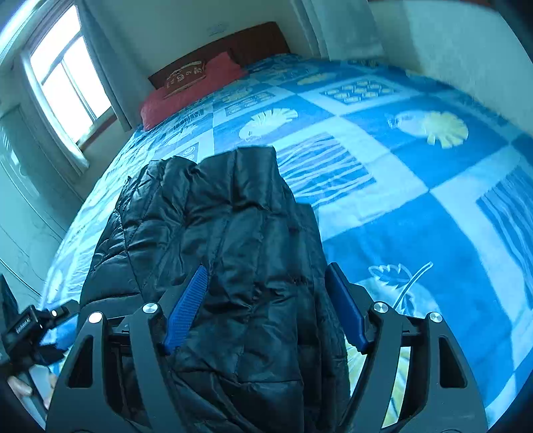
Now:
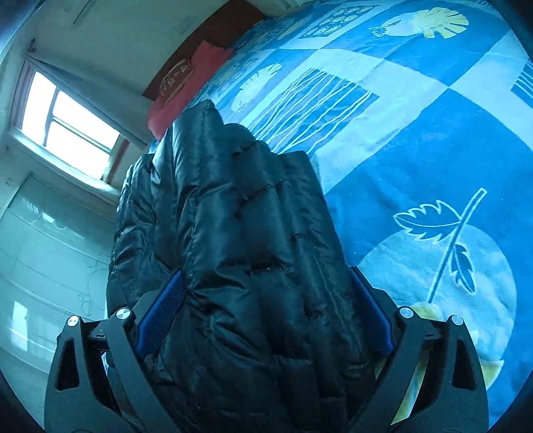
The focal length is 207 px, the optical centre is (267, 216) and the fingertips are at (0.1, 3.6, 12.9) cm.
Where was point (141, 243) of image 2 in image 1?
[165, 238]
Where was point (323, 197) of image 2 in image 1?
[321, 243]
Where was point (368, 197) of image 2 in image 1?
[353, 252]
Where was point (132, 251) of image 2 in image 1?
[154, 243]
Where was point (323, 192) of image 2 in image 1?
[321, 240]
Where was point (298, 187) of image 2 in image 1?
[307, 232]
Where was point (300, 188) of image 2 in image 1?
[308, 233]
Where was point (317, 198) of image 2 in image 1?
[318, 243]
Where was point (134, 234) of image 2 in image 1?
[160, 228]
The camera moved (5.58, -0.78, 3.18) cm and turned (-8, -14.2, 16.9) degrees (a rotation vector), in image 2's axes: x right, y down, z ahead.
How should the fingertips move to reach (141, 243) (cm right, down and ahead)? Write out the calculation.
Same point in image 1: (165, 238)
Lens distortion: too large to triangulate
Depth by eye ≈ 13.3 cm
Right of the camera ≈ -9.4 cm
Down from the camera ≈ 2.0 cm
Offset = (right, down, depth) - fingertips = (-9.4, 2.0, 13.3) - (0.1, 3.6, 12.9) = (-9.5, -1.6, 0.4) cm
Between the fingers? no
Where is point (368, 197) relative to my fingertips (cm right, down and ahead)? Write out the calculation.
Same point in image 1: (353, 252)
Lens distortion: small
Corrected for the turn = (353, 252) rotated by (8, 14.2, -16.9) degrees = (424, 188)
Shift in x = 424 - 368 = 56 px
Pixels from centre = 424 - 267 = 157 px
Depth = (focal length * move right - pixels from centre * move ahead) / shift = (207 * 5.58 - 157 * 3.18) / 56 = (1155.06 - 499.26) / 56 = 655.8 / 56 = 11.7 cm
Right of the camera ≈ 6.2 cm
Down from the camera ≈ -1.2 cm
Offset = (right, down, depth) - fingertips = (6.2, -1.2, 11.7) - (0.1, 3.6, 12.9) = (6.1, -4.8, -1.2) cm
Between the fingers? no
